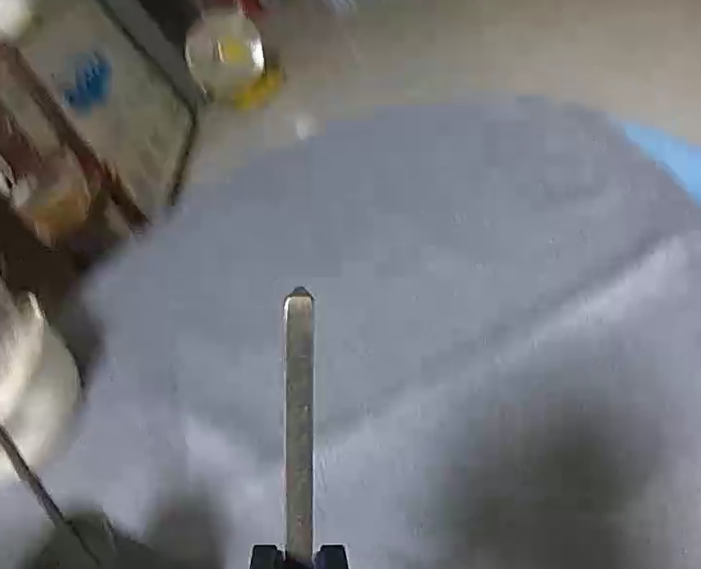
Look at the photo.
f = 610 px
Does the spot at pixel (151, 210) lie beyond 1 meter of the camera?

Yep

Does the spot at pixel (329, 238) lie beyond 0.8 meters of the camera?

Nope

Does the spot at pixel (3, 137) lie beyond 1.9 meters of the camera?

Nope

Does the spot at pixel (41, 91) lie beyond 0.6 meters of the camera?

Yep

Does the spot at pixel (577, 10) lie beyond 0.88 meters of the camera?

Yep

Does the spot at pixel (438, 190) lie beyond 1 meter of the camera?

Nope

